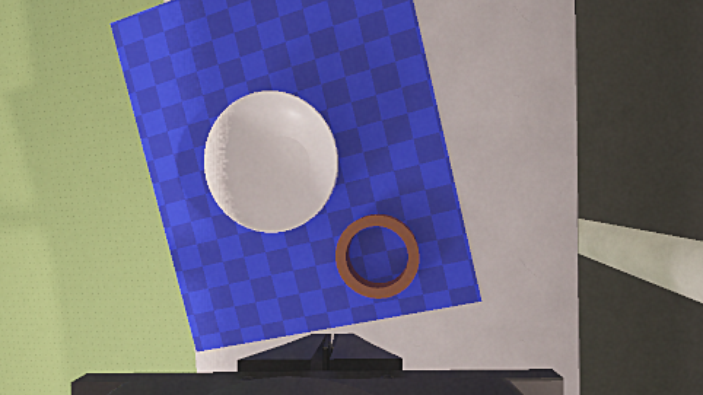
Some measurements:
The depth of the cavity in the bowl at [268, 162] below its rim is 4.5 cm.
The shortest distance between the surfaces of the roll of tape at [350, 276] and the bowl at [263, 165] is 3.8 cm.
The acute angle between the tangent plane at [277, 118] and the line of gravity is 61 degrees.
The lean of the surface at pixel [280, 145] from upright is 89 degrees.
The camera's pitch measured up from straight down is 10 degrees.
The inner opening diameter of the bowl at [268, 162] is 16.2 cm.
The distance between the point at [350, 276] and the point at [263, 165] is 18.4 cm.
